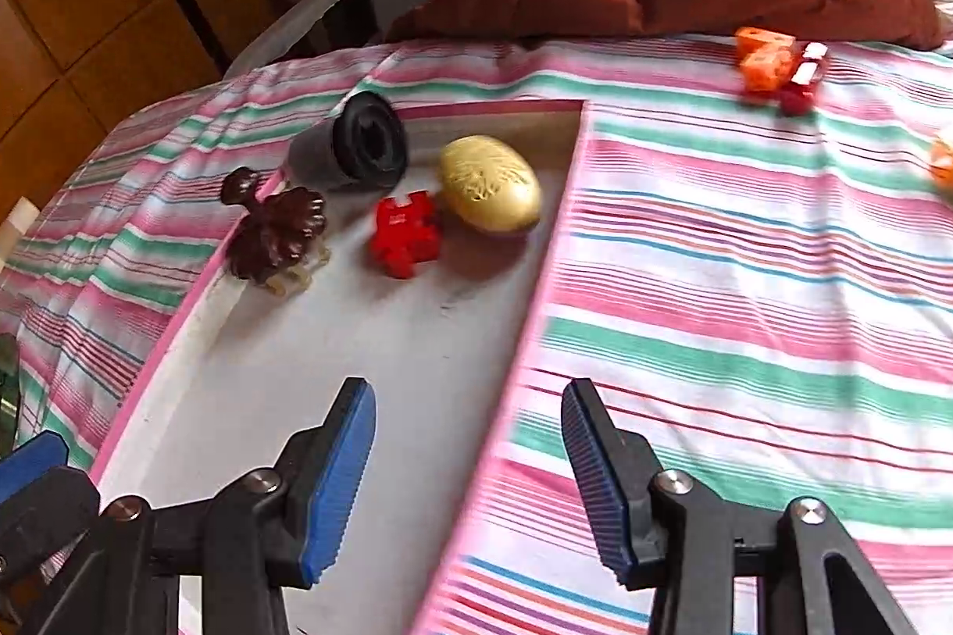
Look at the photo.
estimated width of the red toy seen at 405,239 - 35 mm
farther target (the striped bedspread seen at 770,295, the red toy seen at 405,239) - the red toy
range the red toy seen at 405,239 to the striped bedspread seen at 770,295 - 170 mm
